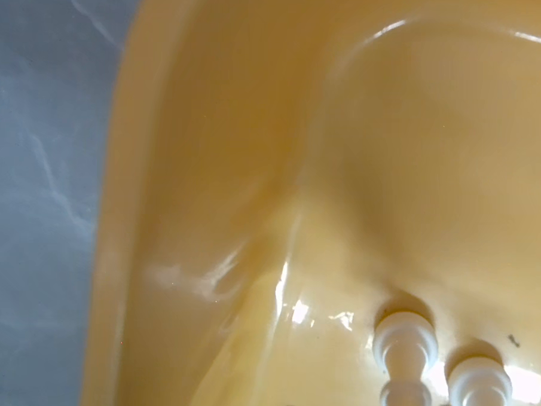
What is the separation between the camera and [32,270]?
153 millimetres

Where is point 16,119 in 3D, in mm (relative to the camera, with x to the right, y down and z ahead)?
(-70, -22, 138)

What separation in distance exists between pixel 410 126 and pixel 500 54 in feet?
0.094

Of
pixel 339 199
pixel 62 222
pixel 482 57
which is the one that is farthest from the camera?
pixel 62 222

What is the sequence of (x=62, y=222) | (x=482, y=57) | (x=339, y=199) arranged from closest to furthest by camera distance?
(x=482, y=57), (x=339, y=199), (x=62, y=222)

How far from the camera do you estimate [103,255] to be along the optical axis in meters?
0.060

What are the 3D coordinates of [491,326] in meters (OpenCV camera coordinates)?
(0.069, 0.036, 0.114)

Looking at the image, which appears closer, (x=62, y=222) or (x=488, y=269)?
(x=488, y=269)

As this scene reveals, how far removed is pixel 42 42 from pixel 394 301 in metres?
0.121

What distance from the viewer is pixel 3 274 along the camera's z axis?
0.156 metres

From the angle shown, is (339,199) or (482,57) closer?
(482,57)

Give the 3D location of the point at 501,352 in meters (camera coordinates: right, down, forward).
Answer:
(0.073, 0.045, 0.115)

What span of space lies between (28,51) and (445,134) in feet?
0.384

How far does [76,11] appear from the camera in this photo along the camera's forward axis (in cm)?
12.4

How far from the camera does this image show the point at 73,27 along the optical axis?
125 millimetres

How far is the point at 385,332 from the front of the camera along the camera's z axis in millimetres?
118

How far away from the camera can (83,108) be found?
0.431 feet

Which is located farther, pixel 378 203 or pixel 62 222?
pixel 62 222

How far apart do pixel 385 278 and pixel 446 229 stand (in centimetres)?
2.3

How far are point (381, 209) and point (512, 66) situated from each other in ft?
0.165

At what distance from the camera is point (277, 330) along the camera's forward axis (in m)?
0.133

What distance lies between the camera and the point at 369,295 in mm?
122

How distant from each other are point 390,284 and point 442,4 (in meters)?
0.075
